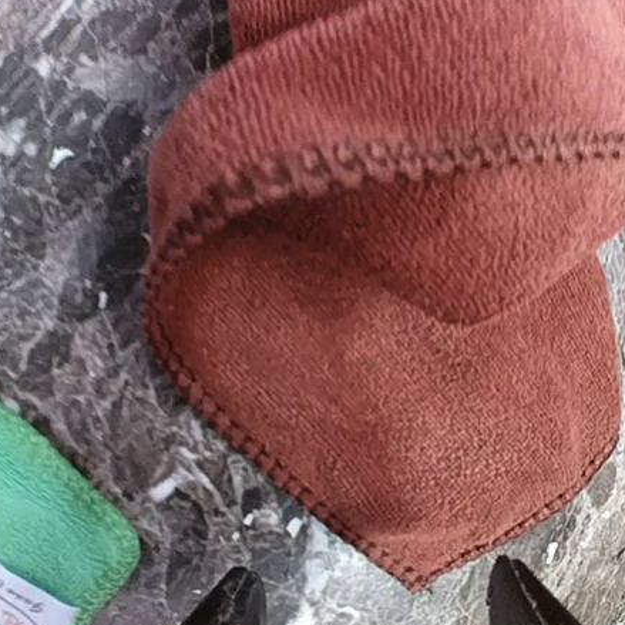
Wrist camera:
Comparing the small white label with the rust-brown towel at (383, 255), the object closer to the gripper's fingertips is the rust-brown towel.
The sideways direction that takes the gripper away from the green towel at (41, 551) is right.
Toward the rust-brown towel at (383, 255), the green towel at (41, 551) must move in the image in this vertical direction: up.
